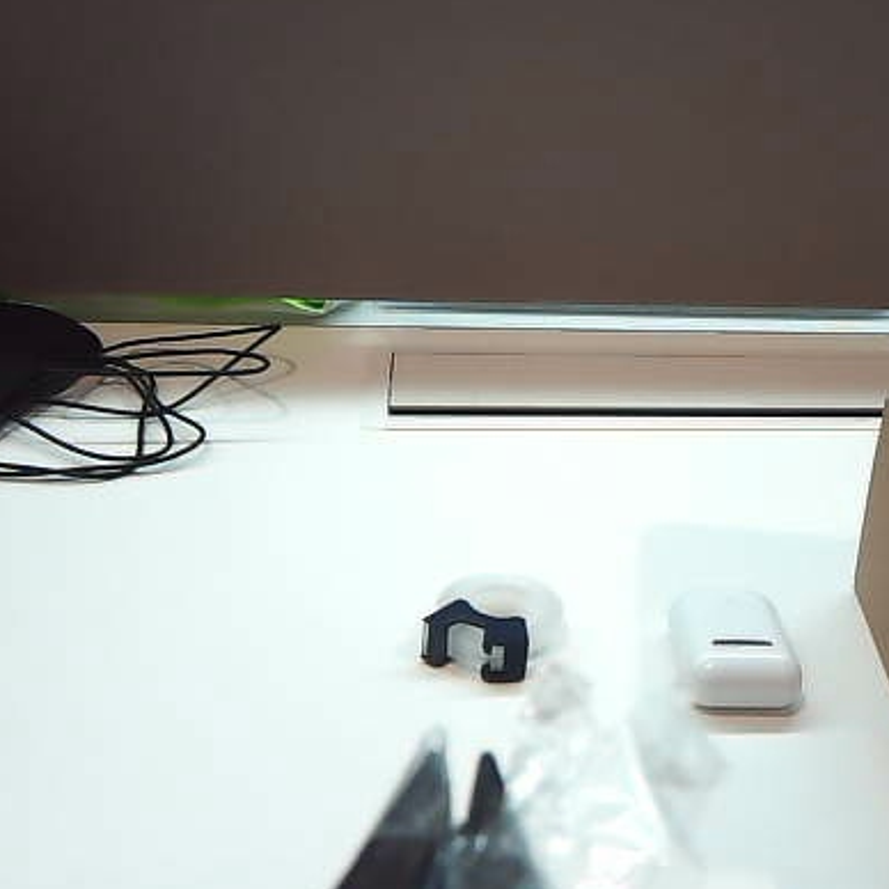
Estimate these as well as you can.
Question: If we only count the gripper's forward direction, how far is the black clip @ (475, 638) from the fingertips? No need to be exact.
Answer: I'd say 22 cm.

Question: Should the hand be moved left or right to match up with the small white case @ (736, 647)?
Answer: Right!

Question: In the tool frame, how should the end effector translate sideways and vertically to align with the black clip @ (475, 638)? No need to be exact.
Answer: The sideways and vertical offset from the gripper's axis to the black clip @ (475, 638) is 3 cm left and 19 cm down.

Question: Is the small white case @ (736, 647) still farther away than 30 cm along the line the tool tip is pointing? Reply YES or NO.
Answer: NO

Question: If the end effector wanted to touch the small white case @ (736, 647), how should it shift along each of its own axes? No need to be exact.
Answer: Go 7 cm right, 18 cm down and 21 cm forward.

